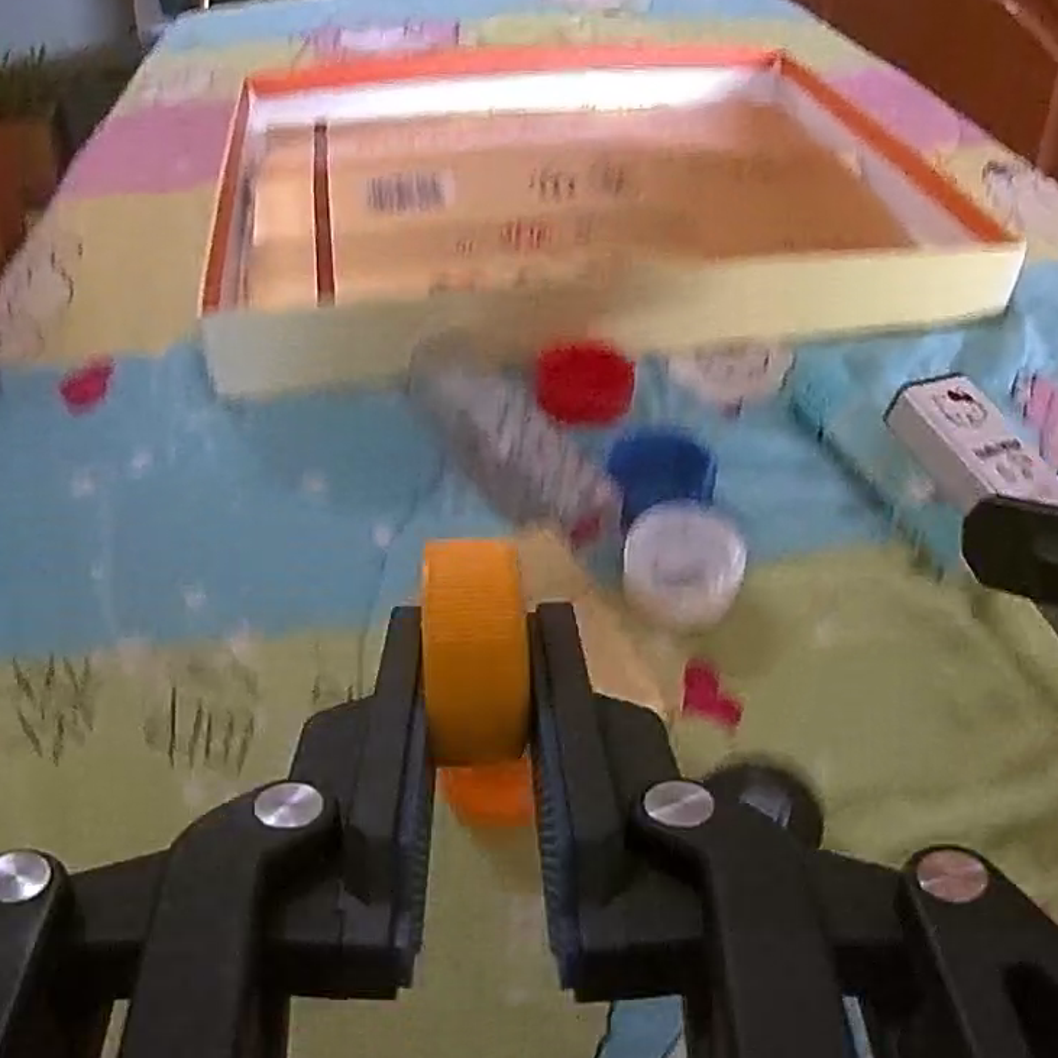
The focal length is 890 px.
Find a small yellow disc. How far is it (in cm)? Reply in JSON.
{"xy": [475, 608], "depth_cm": 9.7}
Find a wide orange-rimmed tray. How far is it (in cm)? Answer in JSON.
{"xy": [667, 197], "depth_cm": 37.1}
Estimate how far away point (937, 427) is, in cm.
17.5
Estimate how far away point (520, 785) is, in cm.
16.6
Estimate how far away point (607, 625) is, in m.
0.193
